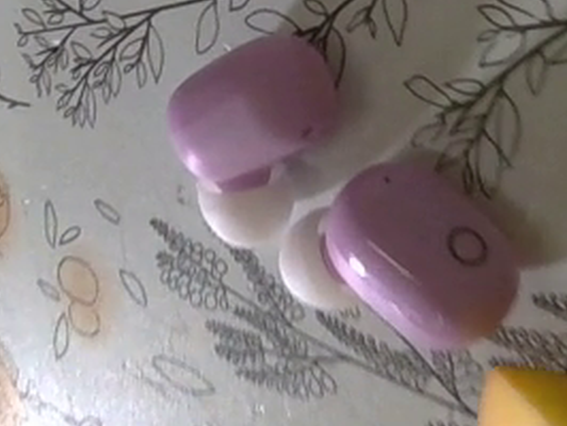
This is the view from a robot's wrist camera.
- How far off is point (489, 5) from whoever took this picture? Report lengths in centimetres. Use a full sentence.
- The distance between the lens and point (489, 5) is 8.9 cm.
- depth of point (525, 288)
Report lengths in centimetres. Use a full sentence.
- Point (525, 288) sits 9.6 cm from the camera.
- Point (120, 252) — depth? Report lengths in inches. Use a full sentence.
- In this image, the depth of point (120, 252) is roughly 5.0 in.
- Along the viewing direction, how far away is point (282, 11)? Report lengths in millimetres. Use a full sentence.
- From where the picture was taken, point (282, 11) is about 102 mm away.
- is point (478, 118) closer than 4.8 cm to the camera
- nope
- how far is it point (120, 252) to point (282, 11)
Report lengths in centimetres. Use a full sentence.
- The 3D distance between point (120, 252) and point (282, 11) comes to 4.8 cm.
